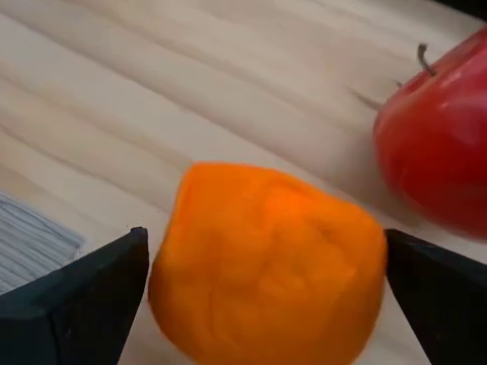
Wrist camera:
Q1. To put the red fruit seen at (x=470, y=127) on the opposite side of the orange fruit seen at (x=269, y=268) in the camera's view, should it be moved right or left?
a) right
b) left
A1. b) left

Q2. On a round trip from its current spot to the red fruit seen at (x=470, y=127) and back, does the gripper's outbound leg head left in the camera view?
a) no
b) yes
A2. a) no

